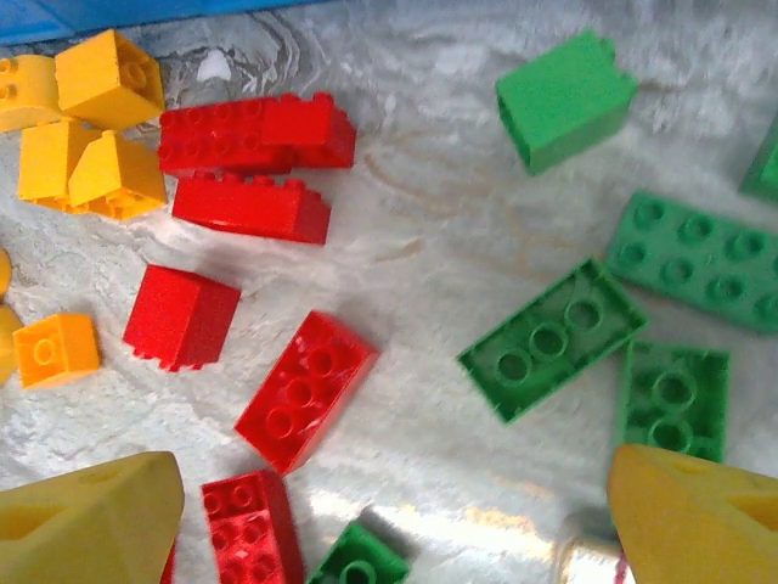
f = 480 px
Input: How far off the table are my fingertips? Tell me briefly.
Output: The drop is 113 millimetres.
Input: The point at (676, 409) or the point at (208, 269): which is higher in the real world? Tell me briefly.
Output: It's the point at (676, 409).
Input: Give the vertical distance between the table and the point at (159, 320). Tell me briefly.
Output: Its height is 32 millimetres.
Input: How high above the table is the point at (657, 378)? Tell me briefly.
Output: Its height is 22 millimetres.
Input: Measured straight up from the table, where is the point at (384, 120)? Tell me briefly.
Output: It's 0 millimetres up.
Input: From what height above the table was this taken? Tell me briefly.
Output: It's 206 millimetres up.
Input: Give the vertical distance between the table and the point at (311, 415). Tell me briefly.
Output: It's 17 millimetres up.
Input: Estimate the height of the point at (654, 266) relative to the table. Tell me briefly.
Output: Its height is 19 millimetres.
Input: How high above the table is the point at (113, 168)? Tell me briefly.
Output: Its height is 31 millimetres.
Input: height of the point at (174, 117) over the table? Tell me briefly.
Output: Its height is 23 millimetres.
